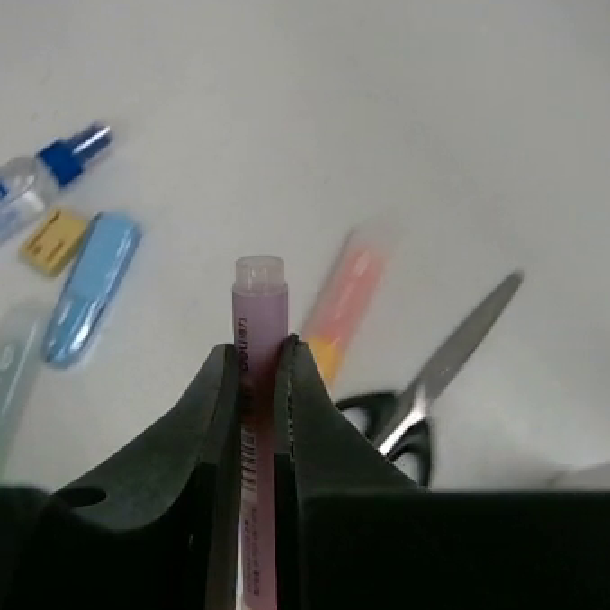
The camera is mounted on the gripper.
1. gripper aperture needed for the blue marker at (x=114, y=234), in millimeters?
24 mm
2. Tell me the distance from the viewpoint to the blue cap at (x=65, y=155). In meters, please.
0.378 m
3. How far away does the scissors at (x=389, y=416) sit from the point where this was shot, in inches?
13.9 in
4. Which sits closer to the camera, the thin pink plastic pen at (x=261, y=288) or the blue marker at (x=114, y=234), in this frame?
The thin pink plastic pen
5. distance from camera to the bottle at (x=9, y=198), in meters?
0.363 m
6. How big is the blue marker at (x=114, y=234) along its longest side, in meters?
0.085 m
